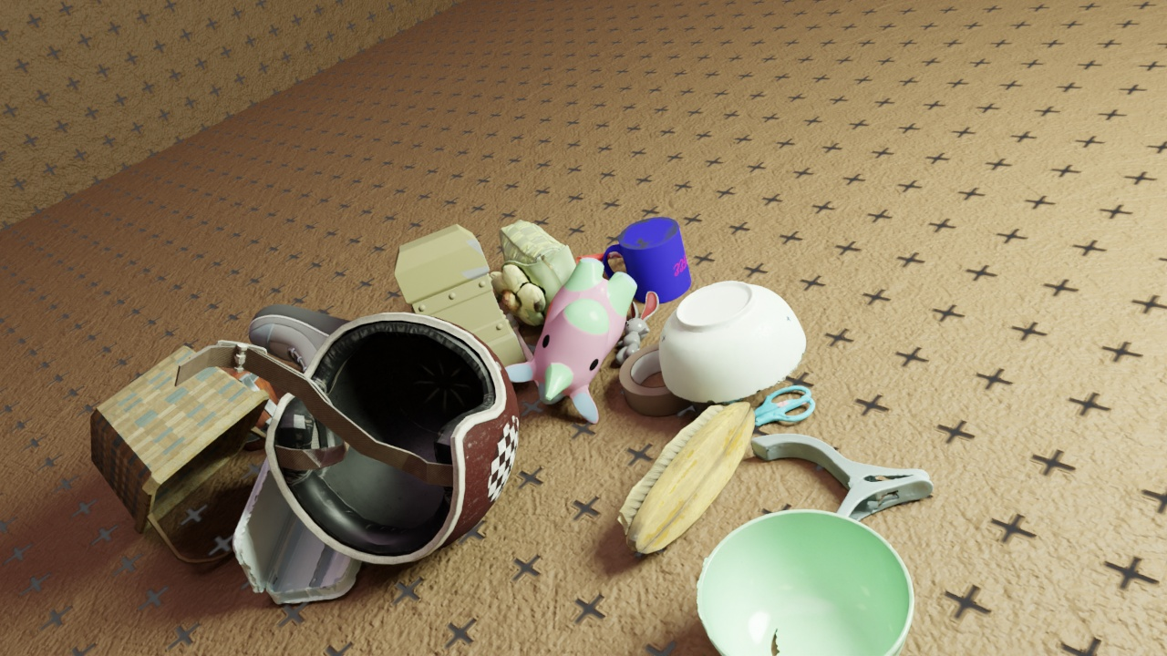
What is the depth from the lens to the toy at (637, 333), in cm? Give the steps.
Opposite edges: (649, 291), (622, 363)
Actual size parallel to the image plane ≈ 9.3 cm
Size in pixels = √((649 − 622)² + (363 − 291)²) = 77 px
Focal length ≈ 840 px
Depth = focal length × actual size ÷ size in pixels = 840 × 9.3 ÷ 77 = 101.5 cm
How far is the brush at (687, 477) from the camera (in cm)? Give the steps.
Opposite edges: (747, 402), (632, 548)
Actual size parallel to the image plane ≈ 17.4 cm
Size in pixels = √((747 − 632)² + (548 − 402)²) = 186 px
Depth = focal length × actual size ÷ size in pixels = 840 × 17.4 ÷ 186 = 78.6 cm
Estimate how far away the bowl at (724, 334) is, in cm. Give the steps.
Opposite edges: (658, 342), (806, 342)
Actual size parallel to the image plane ≈ 15.2 cm
Size in pixels = 806 − 658 = 148 px
Depth = focal length × actual size ÷ size in pixels = 840 × 15.2 ÷ 148 = 86.3 cm
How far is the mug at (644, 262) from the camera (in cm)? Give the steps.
Opposite edges: (602, 259), (687, 259)
Actual size parallel to the image plane ≈ 11.1 cm
Size in pixels = 687 − 602 = 85 px
Depth = focal length × actual size ÷ size in pixels = 840 × 11.1 ÷ 85 = 109.7 cm
